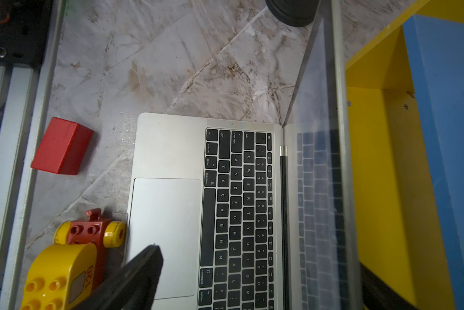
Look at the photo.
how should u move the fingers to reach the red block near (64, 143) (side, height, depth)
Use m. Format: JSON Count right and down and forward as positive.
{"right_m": -0.211, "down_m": -0.008, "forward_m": 0.120}
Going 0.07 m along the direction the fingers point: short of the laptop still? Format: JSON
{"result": true}
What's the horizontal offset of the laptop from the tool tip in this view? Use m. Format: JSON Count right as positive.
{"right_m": -0.006}
